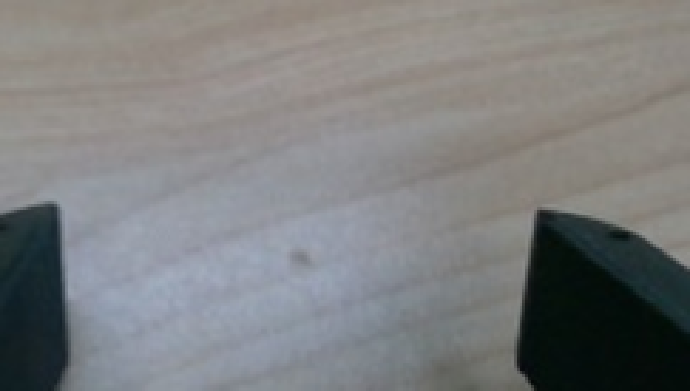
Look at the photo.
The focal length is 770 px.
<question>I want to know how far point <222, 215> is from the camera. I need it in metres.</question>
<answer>0.119</answer>
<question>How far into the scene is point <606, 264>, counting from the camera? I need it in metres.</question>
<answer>0.085</answer>
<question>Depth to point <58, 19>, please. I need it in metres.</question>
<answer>0.130</answer>
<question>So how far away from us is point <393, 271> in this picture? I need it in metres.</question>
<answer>0.121</answer>
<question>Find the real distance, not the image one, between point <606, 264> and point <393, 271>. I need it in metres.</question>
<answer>0.041</answer>
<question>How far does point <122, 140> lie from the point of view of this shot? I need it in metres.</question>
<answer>0.121</answer>
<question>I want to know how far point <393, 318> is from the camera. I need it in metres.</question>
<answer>0.117</answer>
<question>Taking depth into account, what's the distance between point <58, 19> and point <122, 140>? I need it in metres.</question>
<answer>0.027</answer>
